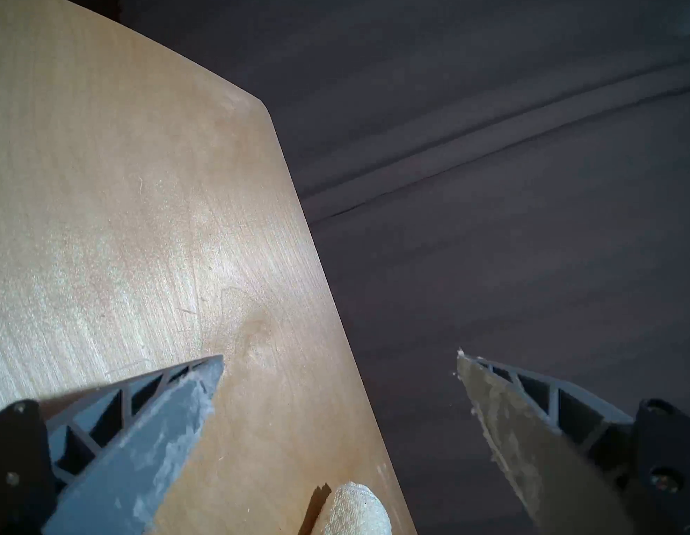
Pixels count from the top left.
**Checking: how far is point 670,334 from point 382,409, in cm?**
~83.6 centimetres

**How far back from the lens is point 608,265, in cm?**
79.0 centimetres.

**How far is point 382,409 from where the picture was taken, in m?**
1.014 metres or so.

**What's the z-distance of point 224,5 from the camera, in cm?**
It's about 96.8 centimetres away.

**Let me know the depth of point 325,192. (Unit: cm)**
Roughly 96.0 centimetres.

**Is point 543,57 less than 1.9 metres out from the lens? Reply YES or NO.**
YES

